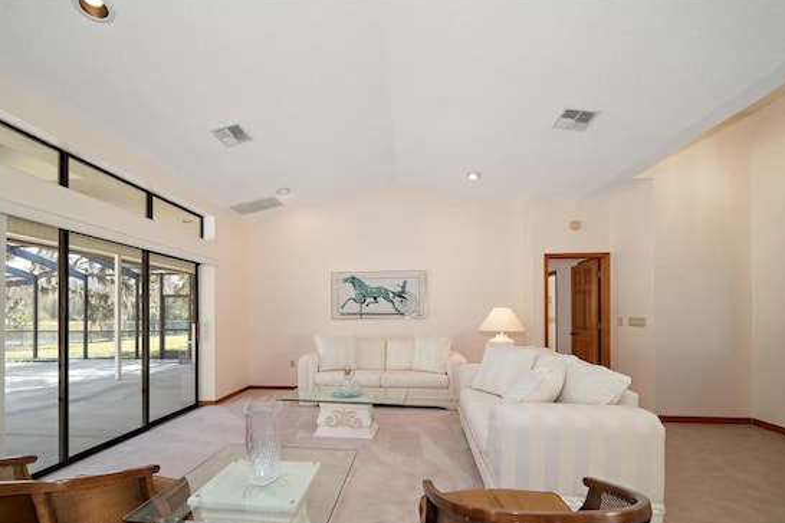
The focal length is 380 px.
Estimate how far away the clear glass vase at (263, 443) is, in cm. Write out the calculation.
Opposite edges: (263, 401), (263, 486)
True size ≈ 36.7 cm
Apparent size = 486 − 401 = 85 px
Distance from the camera = focal length × true size / apparent size = 380 × 36.7 / 85 = 164.1 cm
